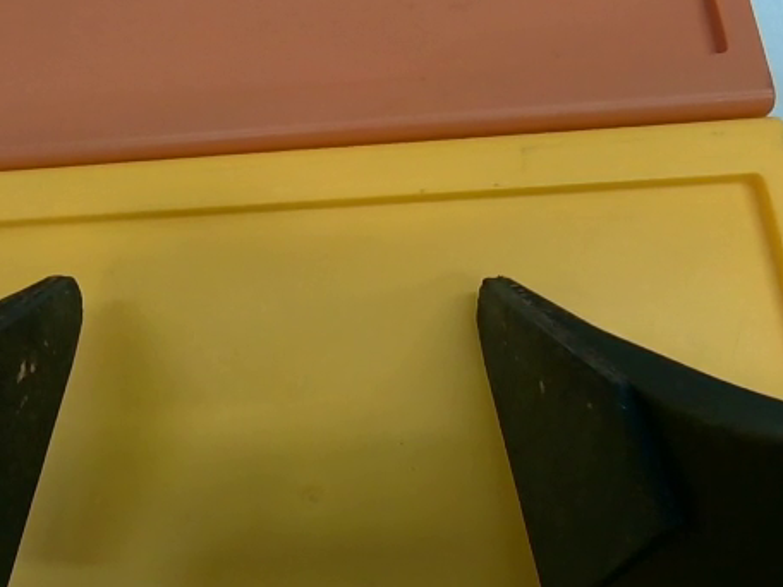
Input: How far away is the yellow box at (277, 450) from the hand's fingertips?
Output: My estimate: 3.5 centimeters.
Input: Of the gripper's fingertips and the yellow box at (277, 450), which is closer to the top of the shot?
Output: The gripper's fingertips are nearer the top of the shot than the yellow box at (277, 450).
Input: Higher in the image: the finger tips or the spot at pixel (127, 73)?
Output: In the image, the spot at pixel (127, 73) appears higher than the finger tips.
